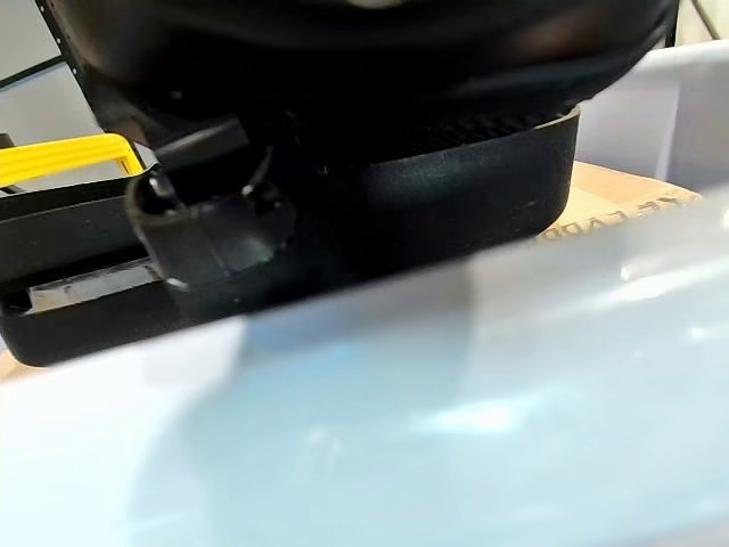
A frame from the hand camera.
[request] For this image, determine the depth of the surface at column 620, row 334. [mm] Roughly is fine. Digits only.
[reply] 55
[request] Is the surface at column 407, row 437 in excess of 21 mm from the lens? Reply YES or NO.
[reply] YES.
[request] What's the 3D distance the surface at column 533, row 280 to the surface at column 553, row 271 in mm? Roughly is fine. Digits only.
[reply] 5
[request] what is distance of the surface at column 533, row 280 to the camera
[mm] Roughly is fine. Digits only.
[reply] 62
